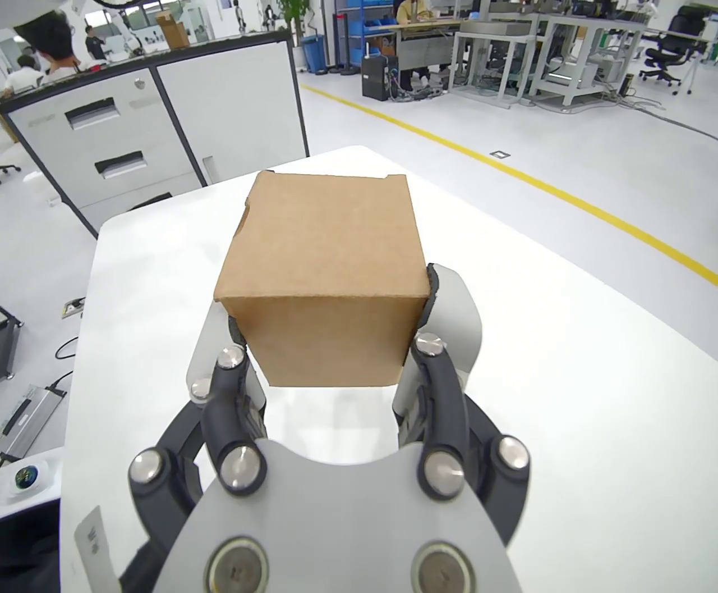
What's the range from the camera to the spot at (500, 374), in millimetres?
The camera is 254 mm from the spot at (500, 374).
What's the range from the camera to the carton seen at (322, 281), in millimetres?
The camera is 98 mm from the carton seen at (322, 281).
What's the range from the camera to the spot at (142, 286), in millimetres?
The camera is 382 mm from the spot at (142, 286).
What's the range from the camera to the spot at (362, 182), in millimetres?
The camera is 136 mm from the spot at (362, 182).
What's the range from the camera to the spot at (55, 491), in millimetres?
The camera is 490 mm from the spot at (55, 491).
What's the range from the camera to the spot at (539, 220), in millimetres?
The camera is 1444 mm from the spot at (539, 220).
